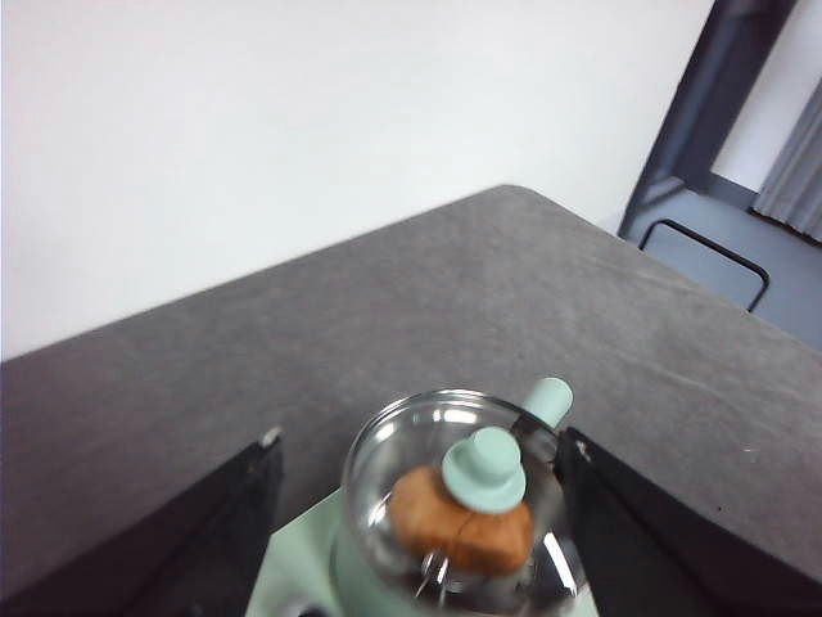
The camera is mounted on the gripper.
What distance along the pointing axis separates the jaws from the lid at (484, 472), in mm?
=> 165 mm
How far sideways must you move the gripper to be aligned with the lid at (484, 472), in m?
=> right by 0.034 m
